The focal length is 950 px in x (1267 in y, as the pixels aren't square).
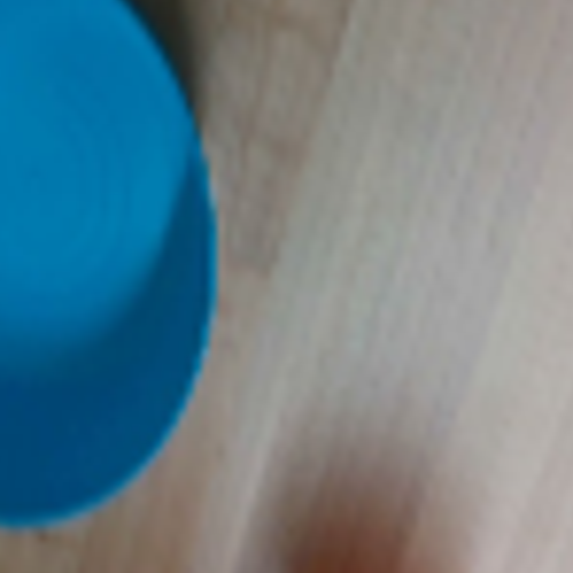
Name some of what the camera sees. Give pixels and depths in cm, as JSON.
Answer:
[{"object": "bowl", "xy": [11, 212], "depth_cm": 31.5}]

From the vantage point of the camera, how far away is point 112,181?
1.016 feet

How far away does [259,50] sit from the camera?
0.295m

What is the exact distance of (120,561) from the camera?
329 mm

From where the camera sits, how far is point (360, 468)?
31.8 cm

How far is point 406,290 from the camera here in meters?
0.303

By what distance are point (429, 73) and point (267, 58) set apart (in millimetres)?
50

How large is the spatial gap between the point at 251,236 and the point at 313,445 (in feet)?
0.185

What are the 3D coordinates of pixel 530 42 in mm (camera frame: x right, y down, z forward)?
(73, -54, 282)

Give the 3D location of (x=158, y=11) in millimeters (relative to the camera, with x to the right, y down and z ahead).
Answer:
(-39, -63, 296)

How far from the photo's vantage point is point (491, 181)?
29.2 cm

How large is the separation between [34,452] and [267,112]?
0.106 m

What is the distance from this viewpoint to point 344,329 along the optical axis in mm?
307

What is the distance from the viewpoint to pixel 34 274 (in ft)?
1.045

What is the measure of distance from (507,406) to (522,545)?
3.9 cm
